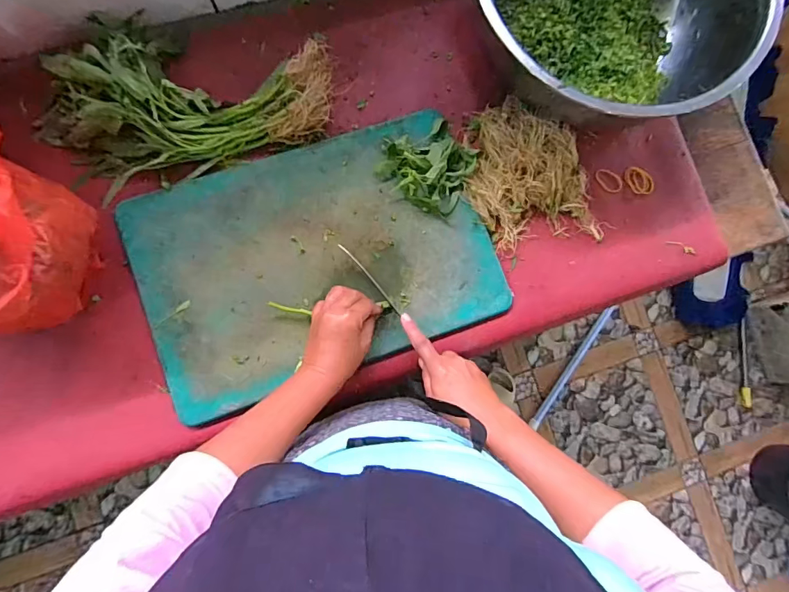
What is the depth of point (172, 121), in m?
0.550
